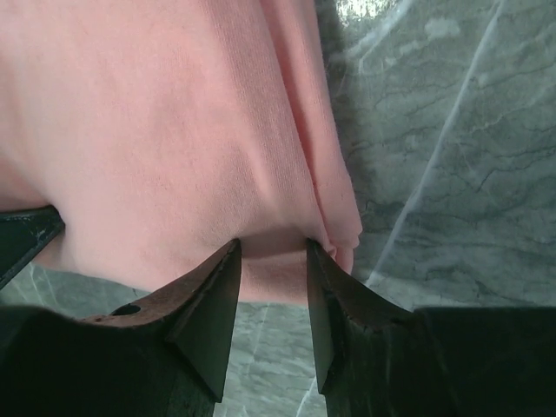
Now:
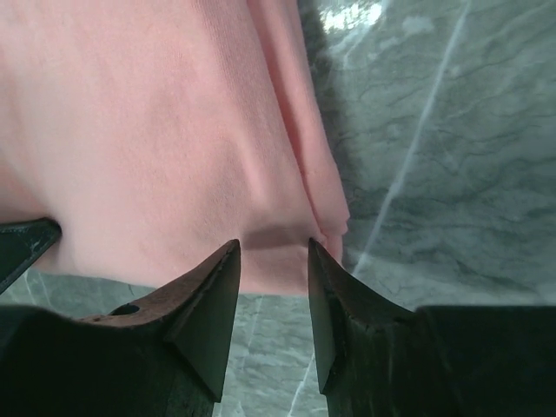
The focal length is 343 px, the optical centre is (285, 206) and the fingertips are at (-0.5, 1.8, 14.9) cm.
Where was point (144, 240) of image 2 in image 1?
[147, 246]
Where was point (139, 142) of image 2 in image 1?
[142, 147]
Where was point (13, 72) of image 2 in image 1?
[10, 65]
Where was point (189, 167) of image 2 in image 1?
[196, 175]
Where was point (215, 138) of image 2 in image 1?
[223, 147]
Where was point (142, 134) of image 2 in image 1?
[146, 138]
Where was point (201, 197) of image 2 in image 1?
[208, 206]
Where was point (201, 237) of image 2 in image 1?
[207, 244]
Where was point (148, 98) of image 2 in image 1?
[152, 101]
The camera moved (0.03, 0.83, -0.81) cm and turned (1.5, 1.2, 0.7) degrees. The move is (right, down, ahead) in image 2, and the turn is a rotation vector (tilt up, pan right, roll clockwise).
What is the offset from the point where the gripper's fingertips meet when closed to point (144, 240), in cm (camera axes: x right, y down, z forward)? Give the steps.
In image 1: (147, 246)
Lens distortion: small
With the camera's turn undone = (147, 246) rotated by (-1.5, -1.2, -0.7) degrees = (139, 257)
Disparity in y = 257 - 240 = 17 px
Pixels from centre = 257 - 206 = 51 px
Depth = (focal length × move down - pixels from centre × move ahead) / disparity = (343 × 0.83 - 51 × (-0.81)) / 17 = (284.69 - (-41.31)) / 17 = 326 / 17 = 19.2 cm
Right of the camera = (x - centre x) × depth / focal length = (144 - 285) × 19.2 / 343 = -7.9 cm
Down from the camera = (y - centre y) × depth / focal length = (240 - 206) × 19.2 / 343 = 1.9 cm
Offset = (right, down, depth) - fingertips = (-7.9, 1.9, 19.2) - (-0.5, 1.8, 14.9) = (-7.4, 0.1, 4.3) cm
Is that point where the fingertips would close? no
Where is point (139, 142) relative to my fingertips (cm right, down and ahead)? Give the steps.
In image 1: (142, 147)
Lens distortion: small
With the camera's turn undone = (142, 147) rotated by (-1.5, -1.2, -0.7) degrees = (133, 158)
Disparity in y = 158 - 142 = 16 px
Pixels from centre = 158 - 206 = -48 px
Depth = (focal length × move down - pixels from centre × move ahead) / disparity = (343 × 0.83 - (-48) × (-0.81)) / 16 = (284.69 - 38.88) / 16 = 245.81 / 16 = 15.4 cm
Right of the camera = (x - centre x) × depth / focal length = (139 - 285) × 15.4 / 343 = -6.6 cm
Down from the camera = (y - centre y) × depth / focal length = (142 - 206) × 15.4 / 343 = -2.9 cm
Offset = (right, down, depth) - fingertips = (-6.6, -2.9, 15.4) - (-0.5, 1.8, 14.9) = (-6.1, -4.7, 0.5) cm
Is that point where the fingertips would close? no
